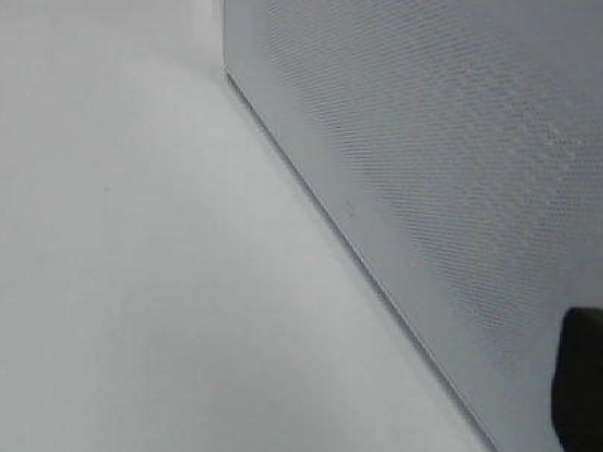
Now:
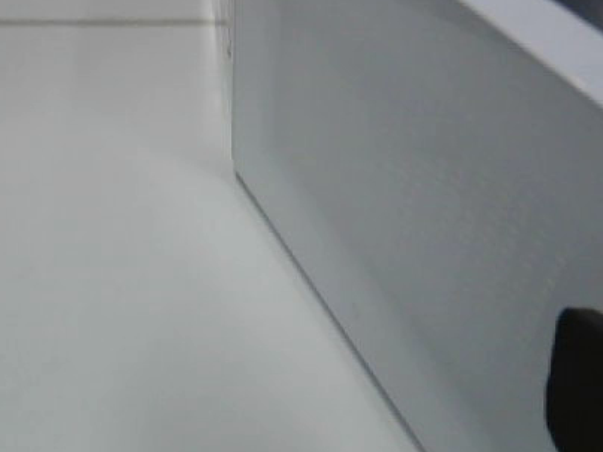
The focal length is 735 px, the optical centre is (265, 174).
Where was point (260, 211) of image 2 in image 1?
[254, 116]
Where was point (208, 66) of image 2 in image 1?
out of view
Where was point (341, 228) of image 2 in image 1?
[339, 128]
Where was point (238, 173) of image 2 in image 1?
[230, 77]
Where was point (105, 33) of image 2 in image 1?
out of view
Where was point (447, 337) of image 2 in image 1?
[449, 235]
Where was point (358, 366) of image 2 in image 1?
[355, 269]
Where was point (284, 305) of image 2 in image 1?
[279, 210]
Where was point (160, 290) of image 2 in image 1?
[152, 195]
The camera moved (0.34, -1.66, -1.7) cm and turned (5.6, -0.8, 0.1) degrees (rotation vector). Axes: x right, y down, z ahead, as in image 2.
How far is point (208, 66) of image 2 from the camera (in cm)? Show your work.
Same point in image 1: out of view, so can't triangulate
Depth by eye ≈ 66.9 cm
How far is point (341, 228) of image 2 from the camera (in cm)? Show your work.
Same point in image 1: (339, 128)
Lens distortion: small
Corrected for the turn = (339, 128) rotated by (-5.6, 0.8, -0.1) degrees = (349, 200)
Parallax in y = 200 - 228 = -28 px
Pixels from centre = 200 - 174 = 26 px
Depth = (focal length * move down - pixels from centre * move ahead) / parallax = (735 * (-1.66) - 26 * (-1.7)) / (-28) = (-1220.1 - (-44.2)) / (-28) = -1175.9 / (-28) = 42.0 cm
